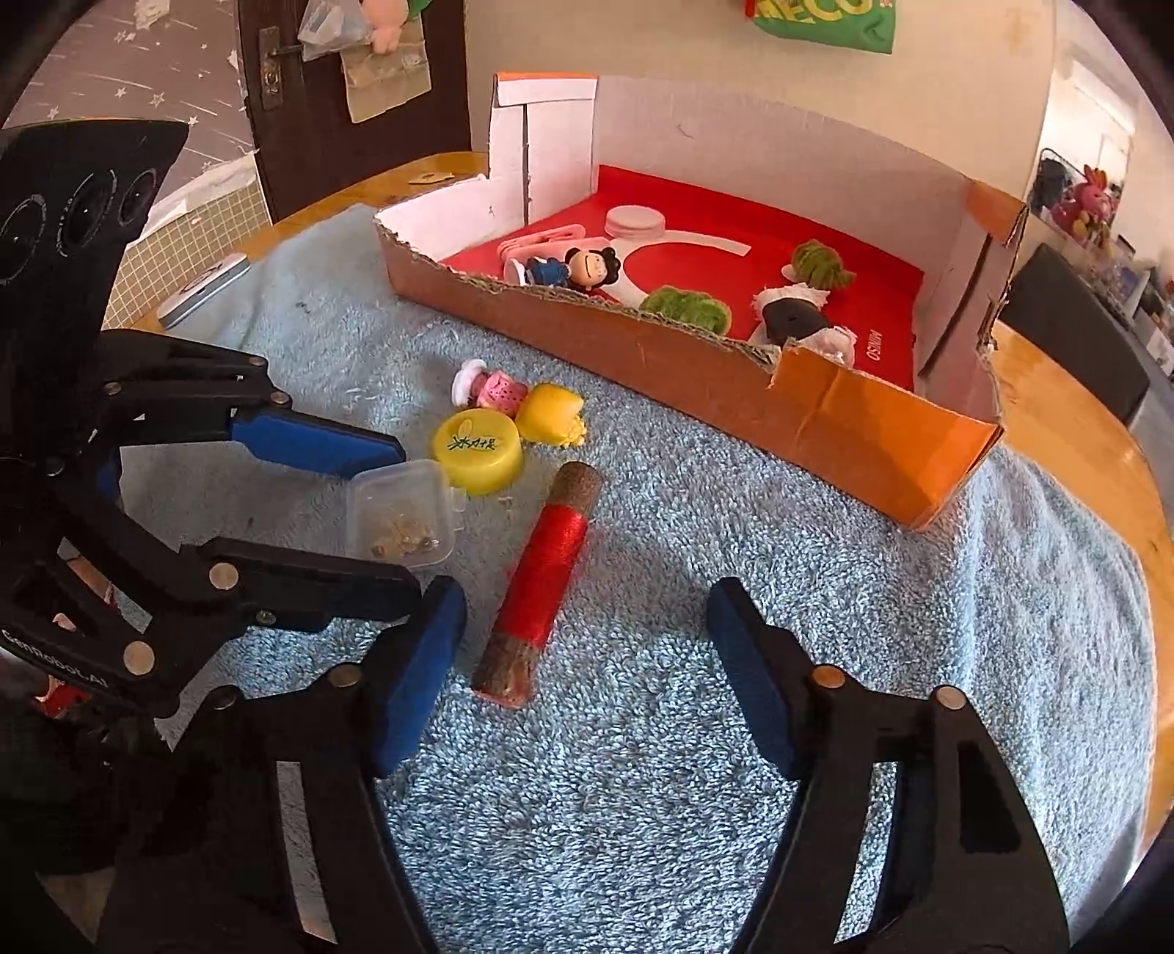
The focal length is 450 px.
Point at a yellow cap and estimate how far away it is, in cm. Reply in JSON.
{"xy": [475, 445], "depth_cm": 14.0}
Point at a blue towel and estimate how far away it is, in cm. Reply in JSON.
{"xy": [617, 813], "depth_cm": 8.5}
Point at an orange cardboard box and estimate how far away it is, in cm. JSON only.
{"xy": [890, 445], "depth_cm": 11.1}
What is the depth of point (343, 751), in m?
0.053
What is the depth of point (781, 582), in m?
0.123
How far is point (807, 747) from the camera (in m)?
0.058
